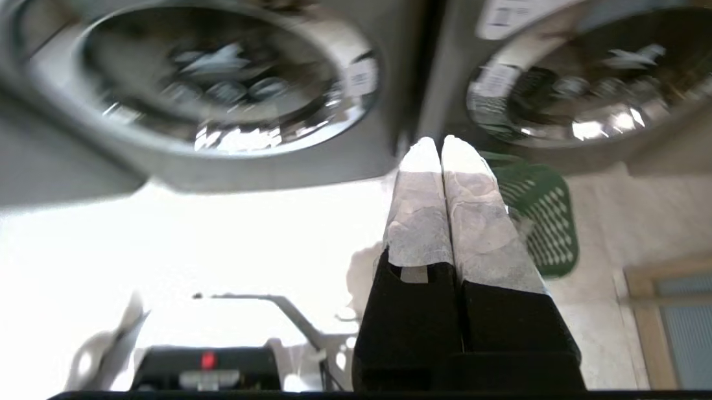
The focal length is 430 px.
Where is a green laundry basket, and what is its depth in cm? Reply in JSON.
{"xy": [534, 190], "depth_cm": 115.3}
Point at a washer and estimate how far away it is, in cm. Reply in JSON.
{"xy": [612, 28], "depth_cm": 66.1}
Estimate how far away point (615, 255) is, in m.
1.325
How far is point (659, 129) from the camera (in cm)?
110.1
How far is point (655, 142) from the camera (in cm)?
123.9
